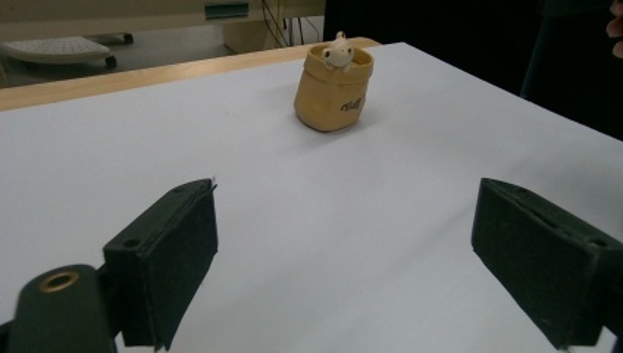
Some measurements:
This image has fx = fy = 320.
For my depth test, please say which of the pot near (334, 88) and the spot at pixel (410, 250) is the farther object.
The pot near (334, 88).
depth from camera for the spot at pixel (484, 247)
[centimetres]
Around 9.1 cm.
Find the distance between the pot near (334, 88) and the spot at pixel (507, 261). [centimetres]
Around 27.6 cm.
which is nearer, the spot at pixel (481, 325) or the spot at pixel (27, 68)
The spot at pixel (481, 325).
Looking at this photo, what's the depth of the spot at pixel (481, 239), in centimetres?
Around 9.1 cm.
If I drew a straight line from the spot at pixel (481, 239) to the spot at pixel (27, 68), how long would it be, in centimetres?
Around 211.4 cm.
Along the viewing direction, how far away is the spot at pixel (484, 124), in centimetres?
Around 43.6 cm.
